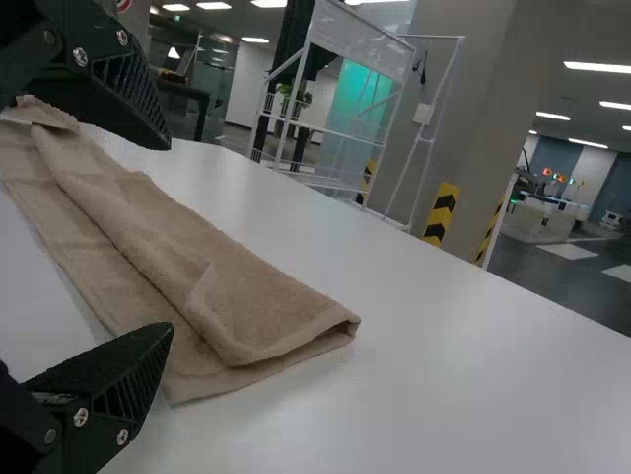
d(the towel at (197,267), the spot at (413,39)) ... 250.8 cm
d(the spot at (533,410), the spot at (603,435)) ... 4.8 cm
d(the spot at (514,432), the spot at (473,156)) ... 230.7 cm
